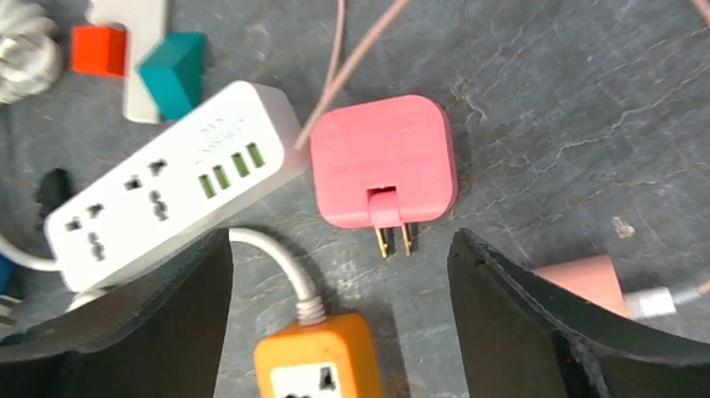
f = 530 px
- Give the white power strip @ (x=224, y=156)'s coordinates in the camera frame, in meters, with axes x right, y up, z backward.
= (-0.058, 0.011, -0.254)
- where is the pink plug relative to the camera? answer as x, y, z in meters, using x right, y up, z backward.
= (0.016, 0.018, -0.239)
